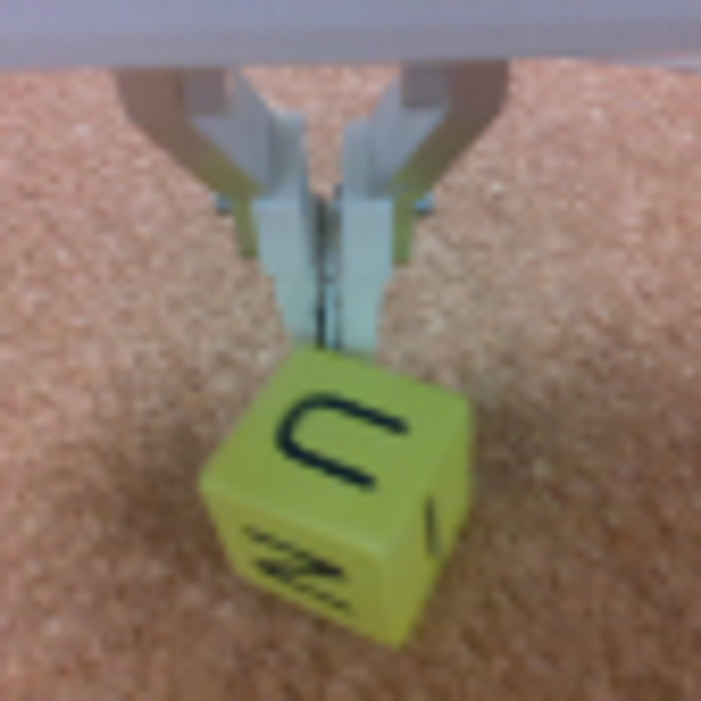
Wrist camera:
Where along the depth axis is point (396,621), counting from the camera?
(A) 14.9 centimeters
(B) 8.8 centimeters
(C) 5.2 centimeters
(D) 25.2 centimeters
(A)
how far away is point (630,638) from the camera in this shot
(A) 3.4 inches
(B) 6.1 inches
(B)
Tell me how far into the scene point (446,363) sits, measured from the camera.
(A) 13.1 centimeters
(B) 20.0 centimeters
(B)
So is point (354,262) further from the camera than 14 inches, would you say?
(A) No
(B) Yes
(A)
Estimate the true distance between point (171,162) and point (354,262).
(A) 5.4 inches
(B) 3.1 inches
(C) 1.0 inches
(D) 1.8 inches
(B)
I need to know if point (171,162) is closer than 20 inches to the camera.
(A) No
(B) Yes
(B)
